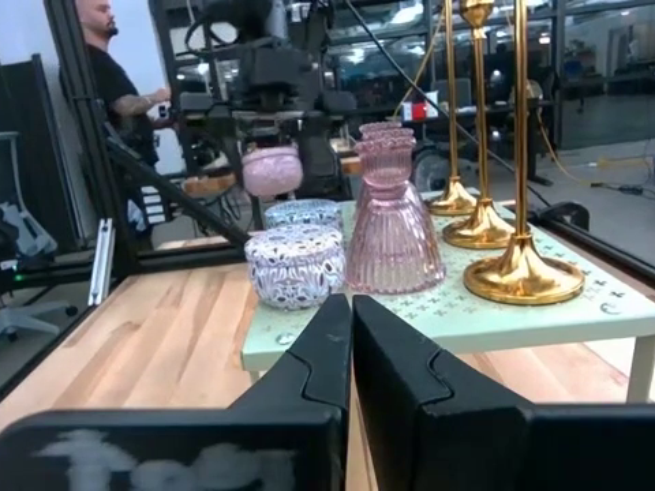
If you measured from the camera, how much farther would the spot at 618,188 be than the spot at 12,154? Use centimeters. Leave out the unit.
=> 119
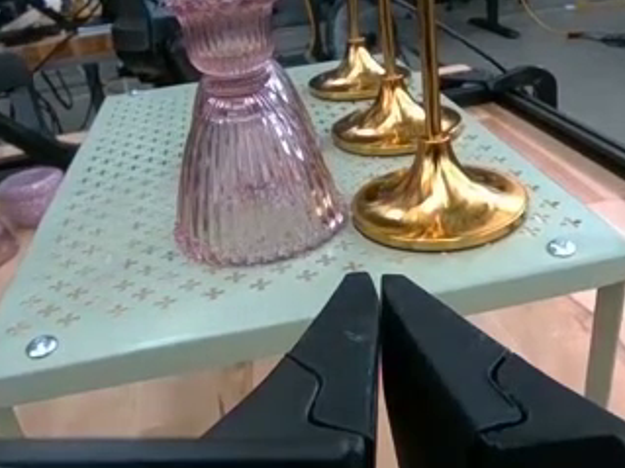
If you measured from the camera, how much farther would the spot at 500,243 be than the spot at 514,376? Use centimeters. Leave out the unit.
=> 15
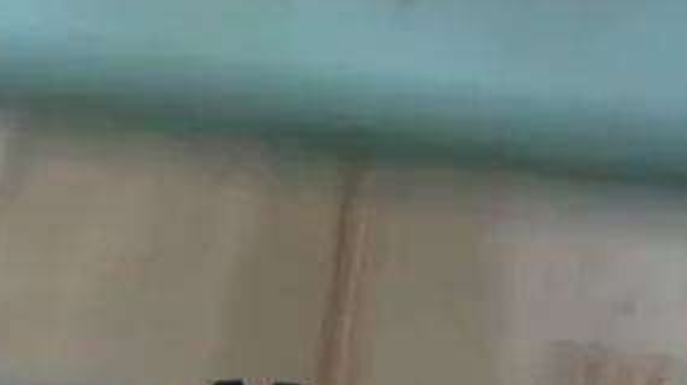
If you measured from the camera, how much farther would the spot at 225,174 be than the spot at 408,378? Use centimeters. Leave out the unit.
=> 6
